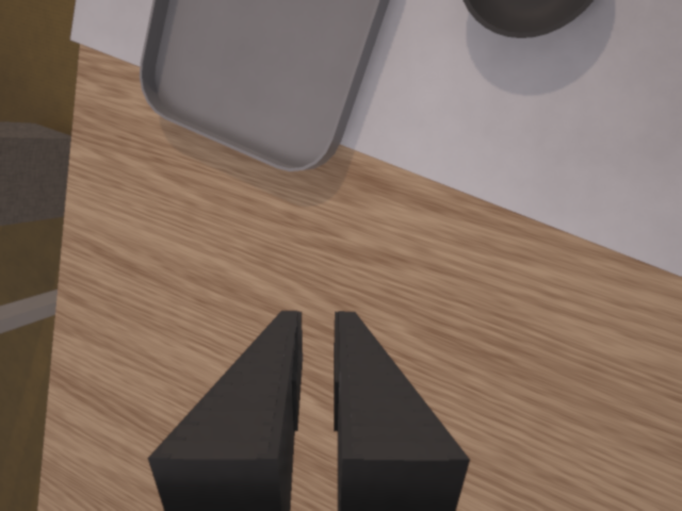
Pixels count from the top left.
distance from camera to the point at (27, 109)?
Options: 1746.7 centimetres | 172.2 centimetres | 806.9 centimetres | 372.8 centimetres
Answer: 172.2 centimetres
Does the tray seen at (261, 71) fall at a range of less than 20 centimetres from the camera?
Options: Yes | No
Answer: No
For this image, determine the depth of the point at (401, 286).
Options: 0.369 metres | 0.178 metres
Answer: 0.369 metres
